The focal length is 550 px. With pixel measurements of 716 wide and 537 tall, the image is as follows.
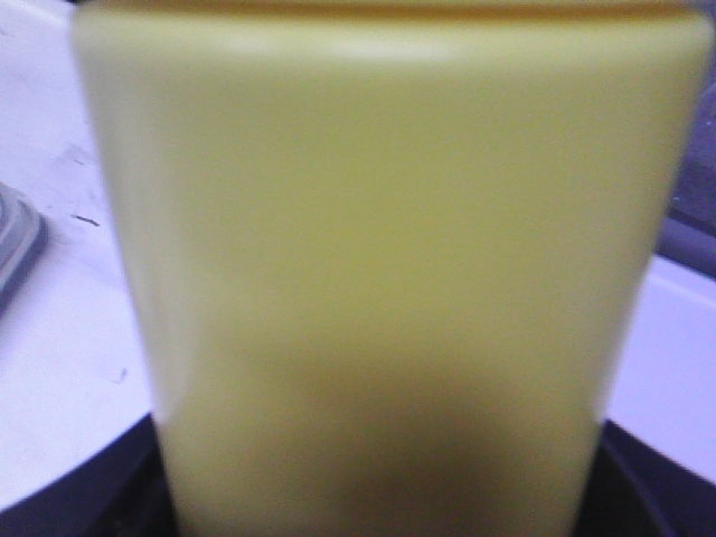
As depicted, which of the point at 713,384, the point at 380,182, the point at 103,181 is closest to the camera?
the point at 380,182

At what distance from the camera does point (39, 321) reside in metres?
0.275

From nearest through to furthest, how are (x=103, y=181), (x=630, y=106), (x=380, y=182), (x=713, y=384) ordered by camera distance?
(x=380, y=182), (x=630, y=106), (x=103, y=181), (x=713, y=384)

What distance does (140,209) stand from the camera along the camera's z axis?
69 mm

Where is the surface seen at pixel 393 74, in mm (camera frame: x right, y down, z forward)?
(4, -17, 51)

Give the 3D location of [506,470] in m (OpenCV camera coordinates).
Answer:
(0.020, 0.028, 0.072)

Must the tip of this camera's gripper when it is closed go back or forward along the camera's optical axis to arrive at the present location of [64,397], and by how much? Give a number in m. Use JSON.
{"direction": "forward", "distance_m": 0.148}

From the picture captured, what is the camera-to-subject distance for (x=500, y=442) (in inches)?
2.48

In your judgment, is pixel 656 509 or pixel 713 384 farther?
pixel 713 384

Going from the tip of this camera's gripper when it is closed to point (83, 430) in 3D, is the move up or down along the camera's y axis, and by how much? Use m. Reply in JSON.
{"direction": "down", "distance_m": 0.050}

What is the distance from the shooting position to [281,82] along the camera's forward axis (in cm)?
5.2

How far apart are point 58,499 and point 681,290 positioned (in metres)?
0.442

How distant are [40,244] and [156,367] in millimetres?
252

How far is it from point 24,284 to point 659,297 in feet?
1.330

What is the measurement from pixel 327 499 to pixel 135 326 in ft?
0.812

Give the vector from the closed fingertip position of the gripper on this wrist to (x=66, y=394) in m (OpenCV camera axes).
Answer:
(-0.140, 0.034, 0.149)

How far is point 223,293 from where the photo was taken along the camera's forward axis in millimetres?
61

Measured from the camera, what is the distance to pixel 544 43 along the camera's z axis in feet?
0.211

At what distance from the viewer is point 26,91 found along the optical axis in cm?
32.4

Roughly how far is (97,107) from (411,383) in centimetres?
5.5

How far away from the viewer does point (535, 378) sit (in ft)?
0.209

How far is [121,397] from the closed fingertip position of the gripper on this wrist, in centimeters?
19.8

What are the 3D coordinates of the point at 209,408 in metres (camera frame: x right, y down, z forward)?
(-0.018, 0.019, 0.068)

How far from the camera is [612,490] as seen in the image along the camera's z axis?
0.215ft

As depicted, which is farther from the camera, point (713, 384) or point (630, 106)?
point (713, 384)

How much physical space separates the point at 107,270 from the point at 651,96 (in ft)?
0.860

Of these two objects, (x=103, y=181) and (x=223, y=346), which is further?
(x=103, y=181)
